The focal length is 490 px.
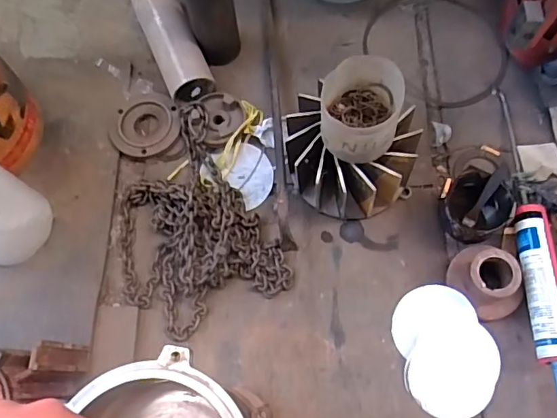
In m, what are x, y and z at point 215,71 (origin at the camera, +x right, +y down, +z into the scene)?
(-0.122, -0.266, 0.958)

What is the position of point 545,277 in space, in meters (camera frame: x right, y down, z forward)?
(0.411, 0.105, 0.738)

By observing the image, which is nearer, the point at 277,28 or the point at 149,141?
the point at 149,141

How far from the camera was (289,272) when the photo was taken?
0.816 meters

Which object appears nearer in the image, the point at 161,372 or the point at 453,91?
the point at 161,372

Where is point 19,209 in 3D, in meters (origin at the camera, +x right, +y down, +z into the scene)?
(-0.394, 0.000, 0.763)

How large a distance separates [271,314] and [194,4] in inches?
21.90

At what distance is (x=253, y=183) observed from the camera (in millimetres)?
883

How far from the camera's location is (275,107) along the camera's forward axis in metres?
0.895

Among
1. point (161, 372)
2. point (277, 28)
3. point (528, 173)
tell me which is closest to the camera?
point (161, 372)

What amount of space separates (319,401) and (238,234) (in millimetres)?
296

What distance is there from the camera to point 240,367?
779 millimetres

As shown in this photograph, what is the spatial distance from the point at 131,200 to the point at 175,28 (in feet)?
1.093

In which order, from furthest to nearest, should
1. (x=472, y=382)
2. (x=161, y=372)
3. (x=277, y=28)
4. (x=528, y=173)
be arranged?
(x=277, y=28) > (x=528, y=173) > (x=472, y=382) > (x=161, y=372)

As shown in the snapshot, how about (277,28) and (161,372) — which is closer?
(161,372)

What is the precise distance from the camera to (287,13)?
101.8cm

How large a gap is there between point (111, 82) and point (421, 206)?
0.637 meters

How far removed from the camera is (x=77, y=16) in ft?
3.419

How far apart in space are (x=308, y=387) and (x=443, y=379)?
211mm

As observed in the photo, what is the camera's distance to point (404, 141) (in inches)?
30.77

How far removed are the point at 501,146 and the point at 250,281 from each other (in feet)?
1.727

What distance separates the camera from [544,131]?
0.909m

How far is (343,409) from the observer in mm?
753
